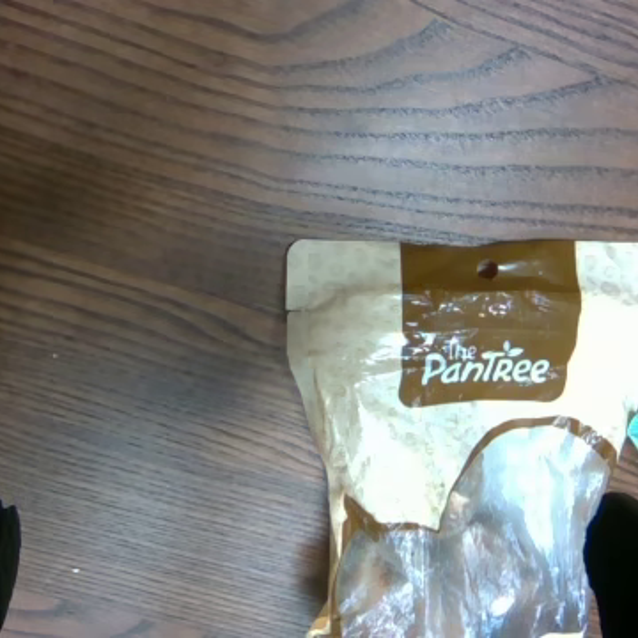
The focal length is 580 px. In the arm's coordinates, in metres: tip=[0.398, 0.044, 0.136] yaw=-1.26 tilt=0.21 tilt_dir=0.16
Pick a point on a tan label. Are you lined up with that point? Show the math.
Tan label: at (490, 295)
Going straight down, the gripper lands at: (270, 316)
Error right in the picture ≈ 0.082 m
Error up in the picture ≈ 0.014 m
Picture right, in the arm's axes = (cos(yaw), sin(yaw)) = (cos(-1.26), sin(-1.26)) = (0.306, -0.952)
Picture up, in the arm's axes = (-sin(yaw), cos(yaw)) = (0.952, 0.306)
Move = error right × picture right + error up × picture up = 0.082 × (0.306, -0.952) + 0.014 × (0.952, 0.306) = (0.038, -0.074) m
New position = tip + move = (0.398, 0.044) + (0.038, -0.074) = (0.436, -0.030) m
Distance to move = √(0.038² + (-0.074)²) = 0.083 m
Lined up (within 0.02 m)? 0.083 ≥ 0.02, so no
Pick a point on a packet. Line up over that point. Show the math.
Packet: at (479, 353)
Going straight down, the gripper lands at: (270, 316)
Error right in the picture ≈ 0.079 m
Error up in the picture ≈ -0.009 m
Picture right, in the arm's axes = (cos(yaw), sin(yaw)) = (cos(-1.26), sin(-1.26)) = (0.306, -0.952)
Picture up, in the arm's axes = (-sin(yaw), cos(yaw)) = (0.952, 0.306)
Move = error right × picture right + error up × picture up = 0.079 × (0.306, -0.952) + (-0.009) × (0.952, 0.306) = (0.016, -0.078) m
New position = tip + move = (0.398, 0.044) + (0.016, -0.078) = (0.414, -0.034) m
Distance to move = √(0.016² + (-0.078)²) = 0.080 m
Lined up already (within 0.02 m)? 0.080 ≥ 0.02, so no
